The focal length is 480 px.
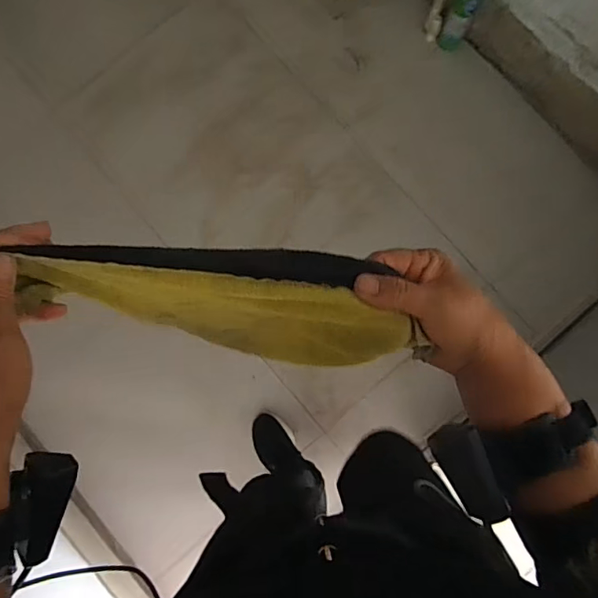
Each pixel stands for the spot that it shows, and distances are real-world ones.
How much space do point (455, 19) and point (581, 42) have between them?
1.102 ft

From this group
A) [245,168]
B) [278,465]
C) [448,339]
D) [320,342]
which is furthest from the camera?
[245,168]

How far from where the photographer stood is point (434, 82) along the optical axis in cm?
141.7

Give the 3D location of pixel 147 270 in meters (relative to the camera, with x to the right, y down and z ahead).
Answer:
(-0.098, -0.018, 0.309)

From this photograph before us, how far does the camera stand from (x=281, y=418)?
50.39 inches

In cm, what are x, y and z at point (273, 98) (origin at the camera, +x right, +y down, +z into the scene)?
(-7.6, -57.6, 141.4)

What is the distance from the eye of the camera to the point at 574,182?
1396 millimetres

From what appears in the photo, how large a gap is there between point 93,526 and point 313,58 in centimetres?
140.8

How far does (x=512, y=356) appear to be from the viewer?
1.122ft

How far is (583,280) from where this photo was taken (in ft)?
4.707

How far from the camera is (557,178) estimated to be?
1400mm

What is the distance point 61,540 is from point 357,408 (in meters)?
0.771

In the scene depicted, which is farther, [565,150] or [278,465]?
[565,150]

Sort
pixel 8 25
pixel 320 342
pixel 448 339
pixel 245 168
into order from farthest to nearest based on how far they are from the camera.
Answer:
pixel 8 25 > pixel 245 168 > pixel 320 342 > pixel 448 339

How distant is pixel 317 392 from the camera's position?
129.8 centimetres

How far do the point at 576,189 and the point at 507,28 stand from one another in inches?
18.80

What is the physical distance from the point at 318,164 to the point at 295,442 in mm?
765

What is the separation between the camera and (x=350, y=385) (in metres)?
1.304

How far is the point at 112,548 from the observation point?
116.1cm

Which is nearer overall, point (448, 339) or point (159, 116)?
point (448, 339)

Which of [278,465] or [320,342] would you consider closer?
[320,342]

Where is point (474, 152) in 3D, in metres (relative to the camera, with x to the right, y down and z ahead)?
(0.498, -0.418, 1.412)

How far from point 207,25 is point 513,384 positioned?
1472mm
